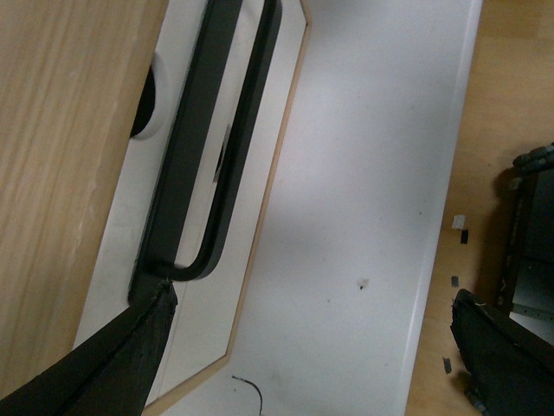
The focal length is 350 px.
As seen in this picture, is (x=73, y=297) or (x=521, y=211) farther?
(x=521, y=211)

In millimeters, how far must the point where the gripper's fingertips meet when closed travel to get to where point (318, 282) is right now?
221

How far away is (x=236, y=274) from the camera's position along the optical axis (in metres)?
0.296

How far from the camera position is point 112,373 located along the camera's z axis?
7.1 centimetres

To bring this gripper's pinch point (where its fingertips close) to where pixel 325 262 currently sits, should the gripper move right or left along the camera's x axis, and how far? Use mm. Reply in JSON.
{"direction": "right", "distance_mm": 36}

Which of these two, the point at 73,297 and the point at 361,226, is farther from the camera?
the point at 361,226

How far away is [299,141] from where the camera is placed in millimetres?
336

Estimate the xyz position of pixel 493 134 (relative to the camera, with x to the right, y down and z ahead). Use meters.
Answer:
(0.608, -0.219, 0.960)

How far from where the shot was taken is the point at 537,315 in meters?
0.751

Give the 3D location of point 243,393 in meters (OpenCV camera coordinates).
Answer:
(-0.031, 0.168, 0.321)

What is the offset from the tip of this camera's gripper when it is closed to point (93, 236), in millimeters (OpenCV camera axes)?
(-78, -13, 28)

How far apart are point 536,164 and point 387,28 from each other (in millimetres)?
730

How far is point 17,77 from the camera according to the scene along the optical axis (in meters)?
0.109

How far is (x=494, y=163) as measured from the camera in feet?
3.120

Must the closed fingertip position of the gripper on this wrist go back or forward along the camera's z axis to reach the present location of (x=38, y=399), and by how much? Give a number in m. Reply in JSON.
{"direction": "back", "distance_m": 0.043}

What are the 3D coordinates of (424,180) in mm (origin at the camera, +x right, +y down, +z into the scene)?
(130, -28, 302)

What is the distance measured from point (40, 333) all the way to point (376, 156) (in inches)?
10.93

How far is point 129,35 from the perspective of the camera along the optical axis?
0.419 feet

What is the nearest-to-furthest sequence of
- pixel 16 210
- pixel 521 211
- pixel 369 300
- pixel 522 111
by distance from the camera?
pixel 16 210 → pixel 369 300 → pixel 521 211 → pixel 522 111

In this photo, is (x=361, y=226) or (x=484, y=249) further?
(x=484, y=249)

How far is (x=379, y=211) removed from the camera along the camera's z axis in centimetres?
31.0

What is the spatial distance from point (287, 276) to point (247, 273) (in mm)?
38

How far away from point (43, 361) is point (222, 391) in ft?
0.765

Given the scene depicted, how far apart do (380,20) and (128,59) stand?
0.936 feet

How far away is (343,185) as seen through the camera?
0.321 m

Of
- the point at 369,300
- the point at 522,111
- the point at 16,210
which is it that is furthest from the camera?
the point at 522,111
